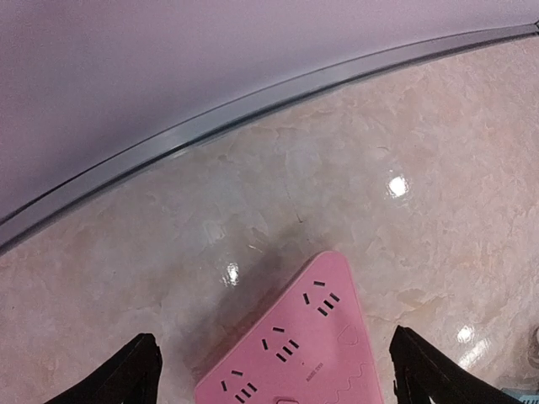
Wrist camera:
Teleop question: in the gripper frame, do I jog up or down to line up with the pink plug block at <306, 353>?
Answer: Down.
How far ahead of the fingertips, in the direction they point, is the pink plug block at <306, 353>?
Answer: 5.4 centimeters.
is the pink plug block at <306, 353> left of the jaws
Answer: Nope.
